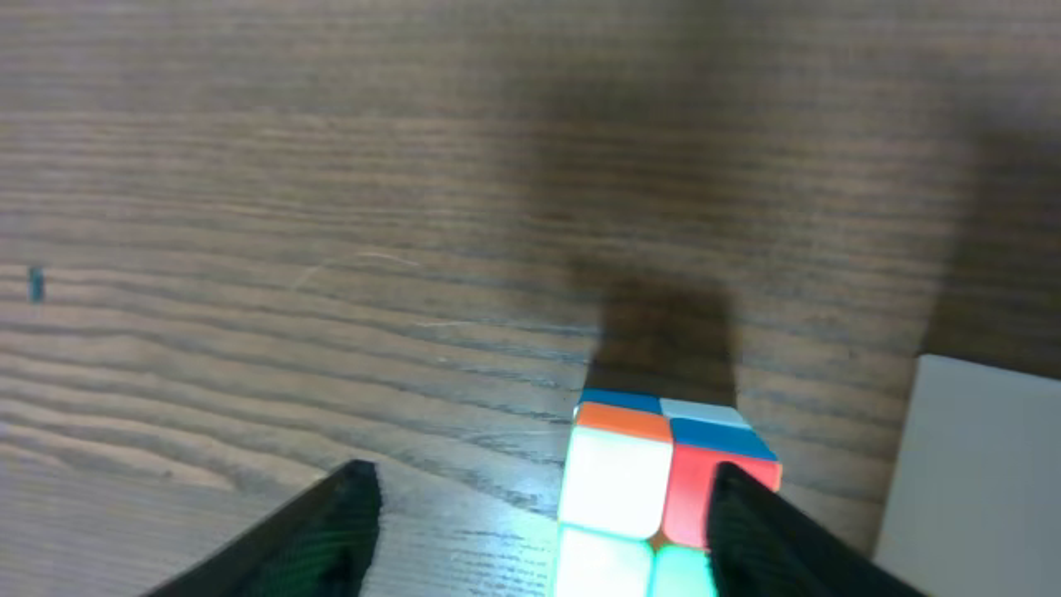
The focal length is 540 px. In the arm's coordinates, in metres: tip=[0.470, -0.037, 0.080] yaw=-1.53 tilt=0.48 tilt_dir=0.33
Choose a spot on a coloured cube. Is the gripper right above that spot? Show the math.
Coloured cube: pixel (650, 446)
Spot straight below the gripper: (569, 401)
Error right in the image ≈ 0.023 m
Error up in the image ≈ -0.001 m
Image right, in the arm's axes = (cos(yaw), sin(yaw)) = (cos(-1.53), sin(-1.53)) = (0.041, -0.999)
Image up, in the arm's axes = (-sin(yaw), cos(yaw)) = (0.999, 0.041)
Move = error right × image right + error up × image up = 0.023 × (0.041, -0.999) + (-0.001) × (0.999, 0.041) = (0.000, -0.023) m
Goal = tip + move = (0.470, -0.037) + (0.000, -0.023) = (0.470, -0.060) m
Length of the move = √(0.000² + (-0.023)²) = 0.023 m
Lined up (within 0.02 m)? 0.023 ≥ 0.02, so no
